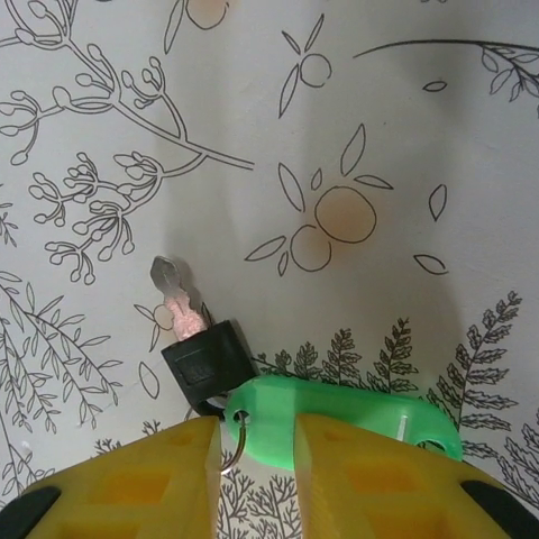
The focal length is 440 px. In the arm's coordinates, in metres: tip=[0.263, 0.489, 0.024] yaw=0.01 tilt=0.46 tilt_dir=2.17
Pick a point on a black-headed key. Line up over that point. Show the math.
Black-headed key: pixel (209, 362)
Where the gripper would land: (262, 431)
Gap right in the image ≈ -0.012 m
Gap up in the image ≈ 0.015 m
Image right, in the arm's axes = (cos(yaw), sin(yaw)) = (cos(0.01), sin(0.01)) = (1.000, 0.010)
Image up, in the arm's axes = (-sin(yaw), cos(yaw)) = (-0.010, 1.000)
Move = gap right × image right + gap up × image up = -0.012 × (1.000, 0.010) + 0.015 × (-0.010, 1.000) = (-0.012, 0.015) m
Target = tip + move = (0.263, 0.489) + (-0.012, 0.015) = (0.251, 0.504) m
Length of the move = √((-0.012)² + 0.015²) = 0.019 m
Already lined up (within 0.02 m)? 0.019 < 0.02, so yes
